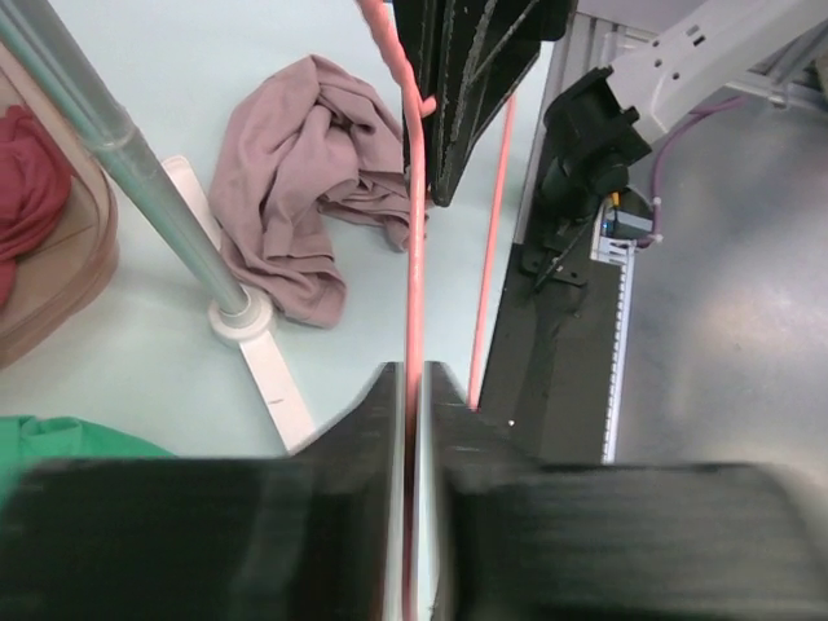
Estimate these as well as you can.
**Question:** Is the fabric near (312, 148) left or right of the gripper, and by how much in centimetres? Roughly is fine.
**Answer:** left by 9 cm

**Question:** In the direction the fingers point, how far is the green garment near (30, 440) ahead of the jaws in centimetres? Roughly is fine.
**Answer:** ~8 cm

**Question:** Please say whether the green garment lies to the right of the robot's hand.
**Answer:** no

